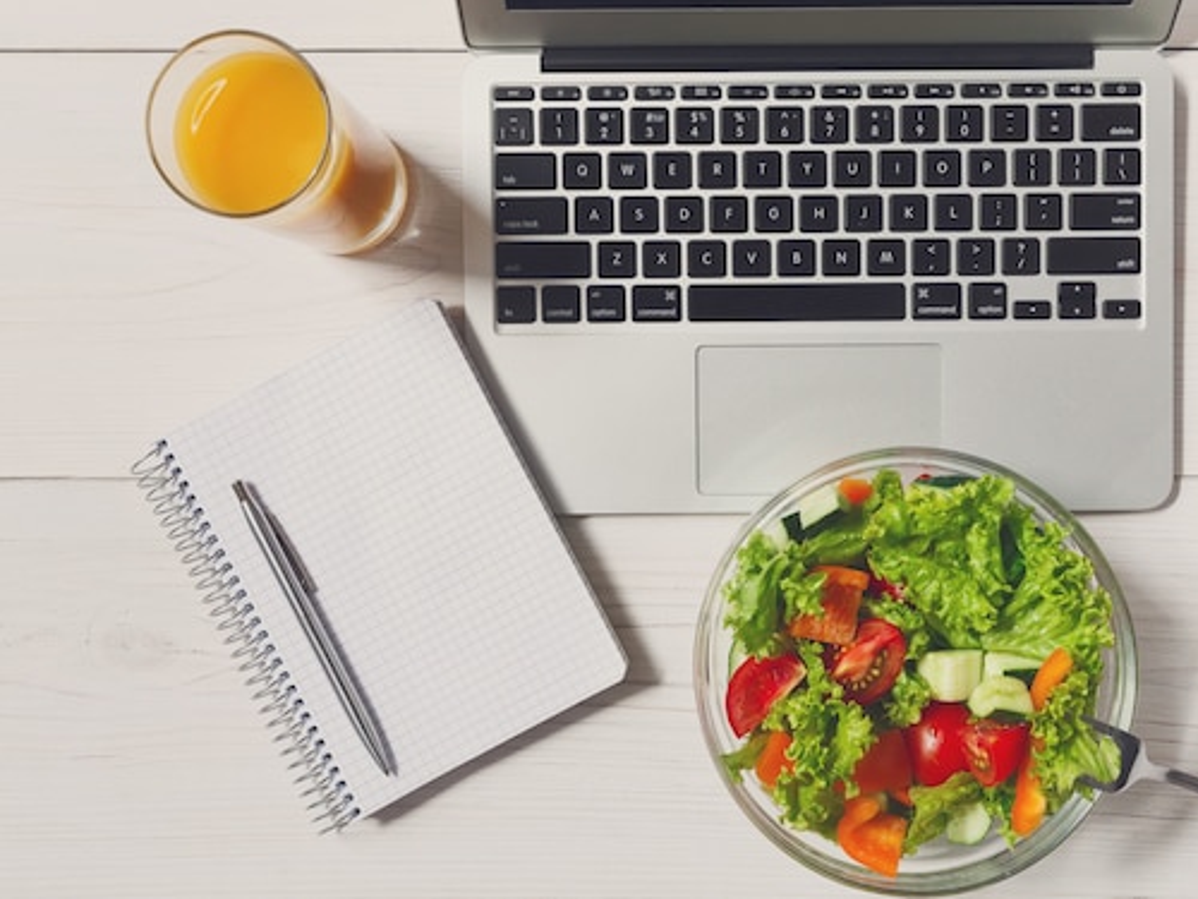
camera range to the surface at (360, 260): 930mm
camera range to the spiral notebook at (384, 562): 917mm
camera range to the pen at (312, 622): 912mm
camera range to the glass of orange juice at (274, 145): 885mm
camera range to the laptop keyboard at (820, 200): 908mm
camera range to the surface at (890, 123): 909mm
